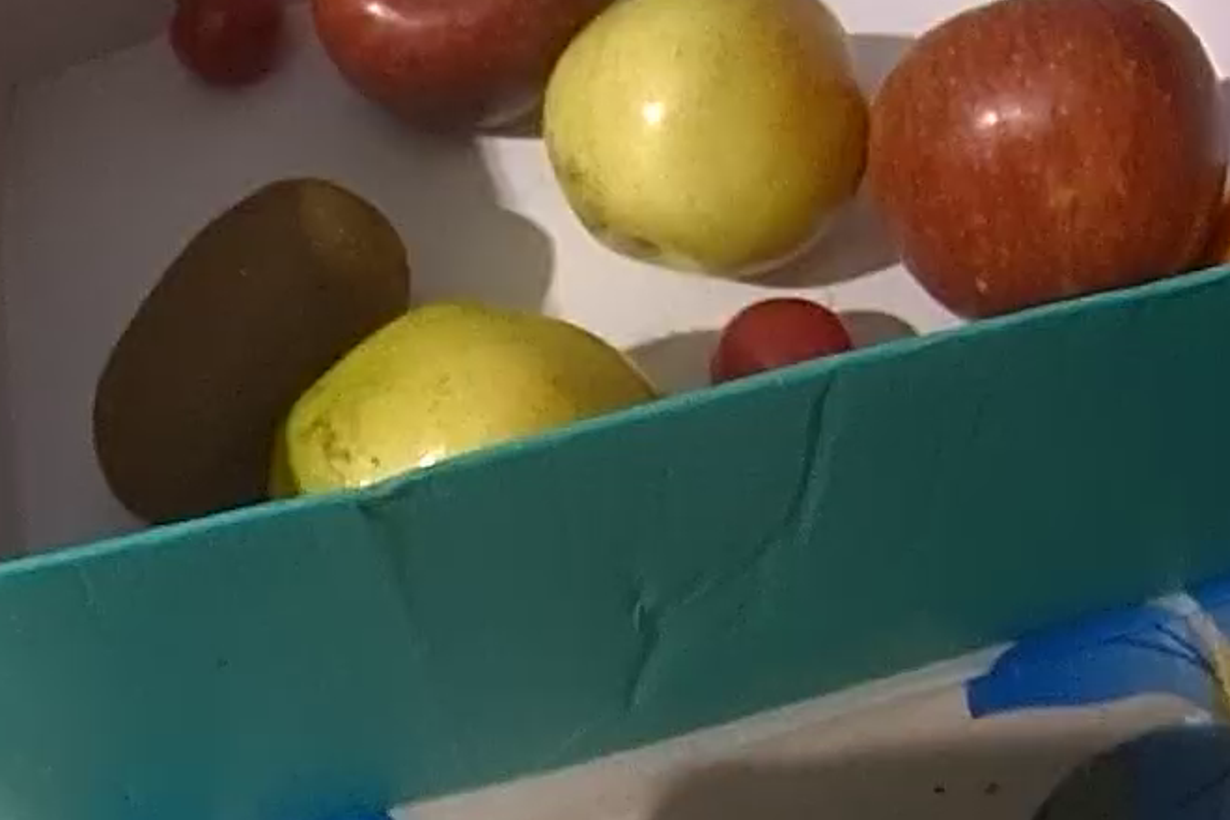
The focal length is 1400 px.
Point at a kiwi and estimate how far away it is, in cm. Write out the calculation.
Location: (251, 346)
Edges: (125, 508), (355, 193)
Size in the image = √((355 − 125)² + (508 − 193)²) = 390 px
Physical size ≈ 7.0 cm
Depth = focal length × physical size ÷ size in the image = 1400 × 7.0 ÷ 390 = 25.1 cm
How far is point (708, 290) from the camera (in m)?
0.272
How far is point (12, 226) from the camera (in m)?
0.303
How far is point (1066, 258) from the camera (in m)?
0.213
